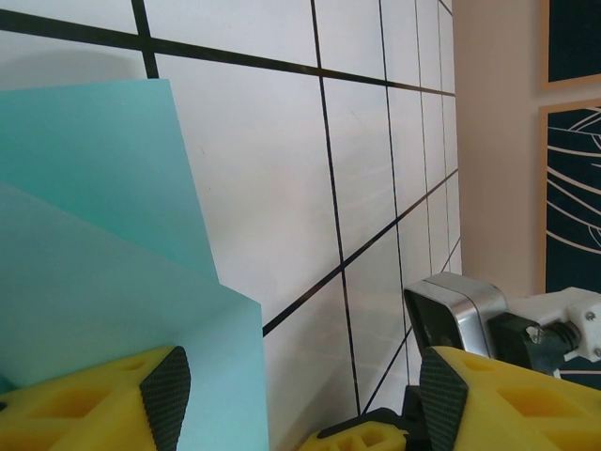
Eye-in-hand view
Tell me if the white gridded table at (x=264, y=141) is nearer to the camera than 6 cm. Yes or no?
No
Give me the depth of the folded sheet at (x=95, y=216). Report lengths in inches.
Approximately 3.3 in.
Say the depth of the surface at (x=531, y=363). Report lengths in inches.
Roughly 5.2 in.
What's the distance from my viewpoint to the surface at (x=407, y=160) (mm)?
Its depth is about 308 mm.
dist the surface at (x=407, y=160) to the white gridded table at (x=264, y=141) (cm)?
Around 19.5 cm.
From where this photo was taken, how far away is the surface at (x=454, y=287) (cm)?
16.0 cm.
